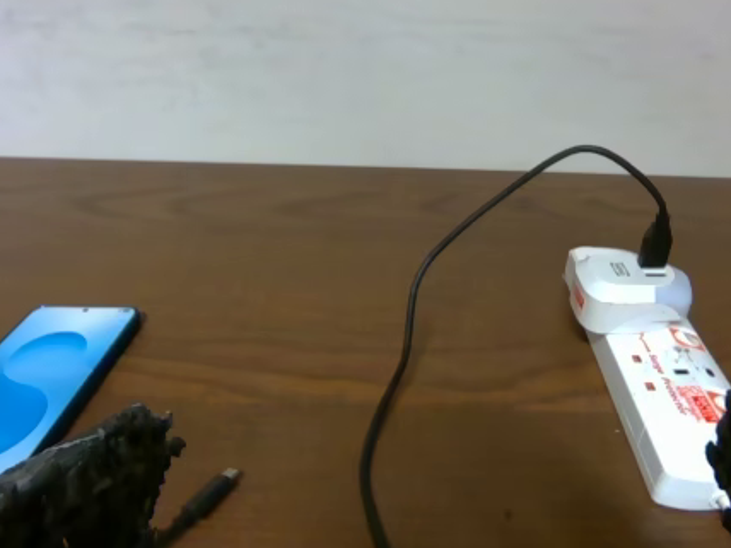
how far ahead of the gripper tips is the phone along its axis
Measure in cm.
Approximately 16.1 cm
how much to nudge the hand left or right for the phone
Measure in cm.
22.9 cm left
